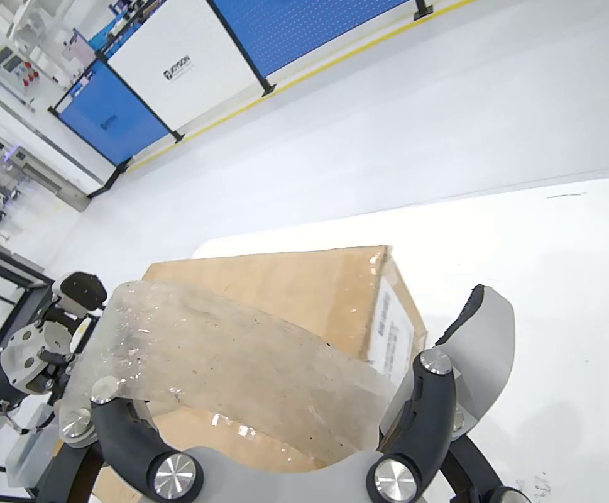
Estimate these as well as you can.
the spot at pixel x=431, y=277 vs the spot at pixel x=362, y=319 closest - the spot at pixel x=362, y=319
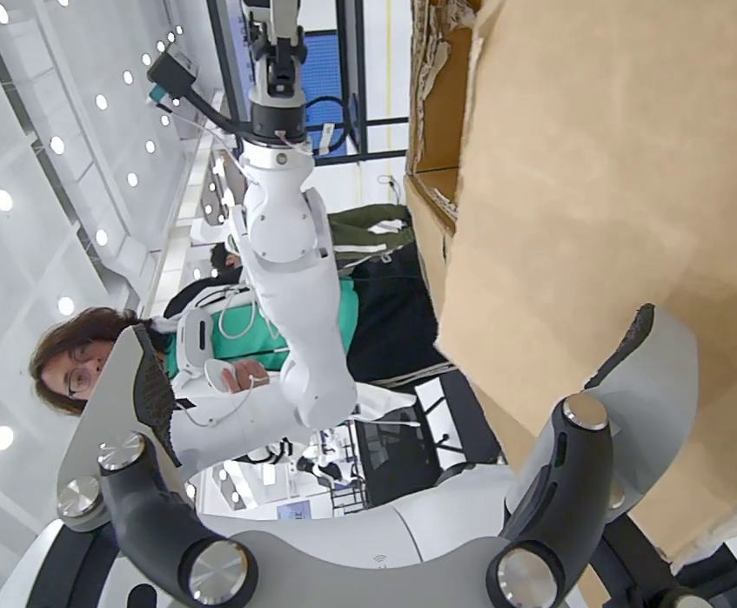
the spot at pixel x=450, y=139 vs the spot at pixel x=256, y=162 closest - the spot at pixel x=450, y=139
